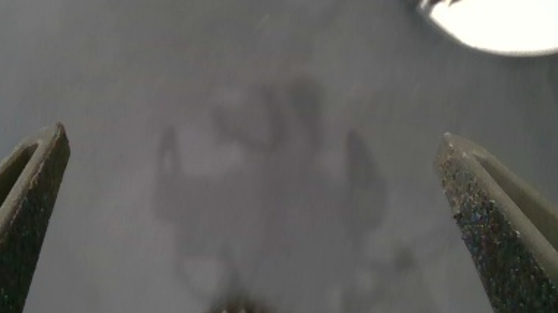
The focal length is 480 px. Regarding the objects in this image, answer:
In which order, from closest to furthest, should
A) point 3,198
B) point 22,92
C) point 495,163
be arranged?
point 3,198 → point 495,163 → point 22,92

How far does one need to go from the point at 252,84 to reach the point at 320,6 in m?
0.056

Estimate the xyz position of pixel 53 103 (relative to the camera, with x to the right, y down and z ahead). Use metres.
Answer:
(-0.133, -0.032, 0.265)

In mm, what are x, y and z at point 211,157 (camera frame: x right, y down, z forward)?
(-40, 0, 275)

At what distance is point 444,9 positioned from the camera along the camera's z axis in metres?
0.267

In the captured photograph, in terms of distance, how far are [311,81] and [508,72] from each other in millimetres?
107

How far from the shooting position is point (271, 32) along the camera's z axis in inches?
10.50

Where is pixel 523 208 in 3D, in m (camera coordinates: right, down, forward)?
(0.049, 0.011, 0.105)

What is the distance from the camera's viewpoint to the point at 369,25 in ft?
0.883

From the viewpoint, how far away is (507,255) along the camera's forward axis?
0.099 metres

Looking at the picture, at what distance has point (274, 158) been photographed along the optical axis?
0.277m

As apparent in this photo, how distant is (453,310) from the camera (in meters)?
0.297

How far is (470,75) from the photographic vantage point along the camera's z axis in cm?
27.6

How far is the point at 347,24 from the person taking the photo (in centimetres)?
26.8

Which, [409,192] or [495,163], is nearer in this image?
[495,163]

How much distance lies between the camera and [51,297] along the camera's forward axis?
0.282 metres

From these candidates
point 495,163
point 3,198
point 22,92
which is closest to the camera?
point 3,198

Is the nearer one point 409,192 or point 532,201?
point 532,201

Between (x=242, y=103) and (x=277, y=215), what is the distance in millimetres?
69

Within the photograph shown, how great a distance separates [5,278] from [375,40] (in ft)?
0.762

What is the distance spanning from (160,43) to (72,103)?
0.207 feet

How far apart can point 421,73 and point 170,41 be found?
14.0cm
